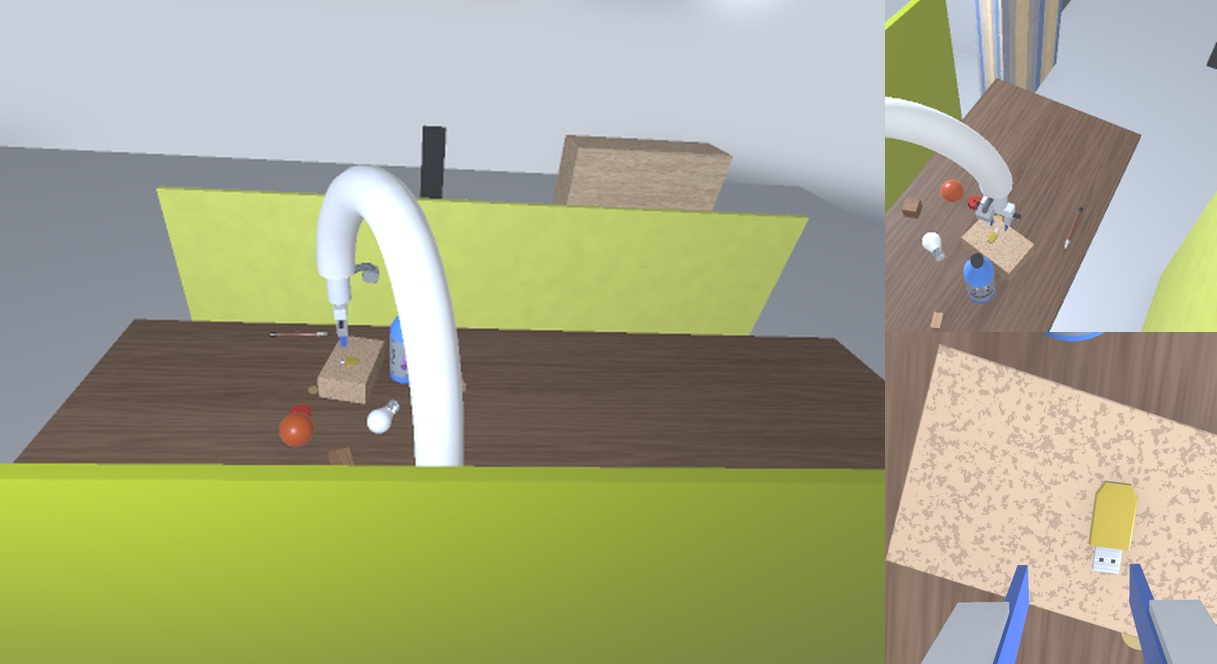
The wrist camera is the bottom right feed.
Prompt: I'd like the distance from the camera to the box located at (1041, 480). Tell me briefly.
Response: Around 19.9 cm.

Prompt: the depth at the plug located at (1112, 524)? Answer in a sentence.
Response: That's 19.2 cm.

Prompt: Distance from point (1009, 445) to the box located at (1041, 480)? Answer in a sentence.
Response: It comes to 2.1 cm.

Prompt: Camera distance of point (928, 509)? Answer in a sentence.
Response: The camera is 20.6 cm from point (928, 509).

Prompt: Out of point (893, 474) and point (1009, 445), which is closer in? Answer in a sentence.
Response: Point (1009, 445) is closest.

